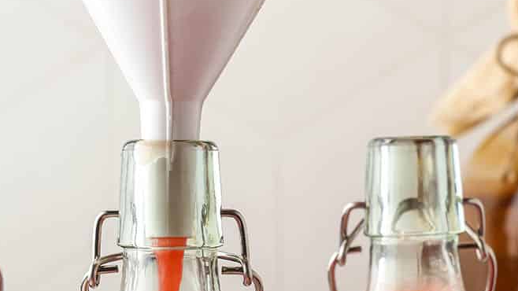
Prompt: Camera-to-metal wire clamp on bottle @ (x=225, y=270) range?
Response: 83.9cm

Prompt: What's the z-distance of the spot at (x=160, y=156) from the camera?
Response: 78.7cm

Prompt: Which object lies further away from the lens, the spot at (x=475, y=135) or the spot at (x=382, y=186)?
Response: the spot at (x=475, y=135)

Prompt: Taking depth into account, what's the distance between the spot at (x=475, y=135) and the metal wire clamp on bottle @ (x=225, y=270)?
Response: 30.1cm

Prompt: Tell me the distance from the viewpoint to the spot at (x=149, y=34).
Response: 79.9cm

